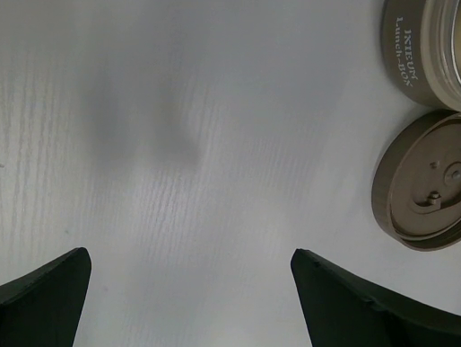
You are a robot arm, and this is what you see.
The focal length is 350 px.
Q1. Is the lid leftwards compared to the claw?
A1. no

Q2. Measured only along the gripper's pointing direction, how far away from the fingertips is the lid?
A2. around 12.4 centimetres

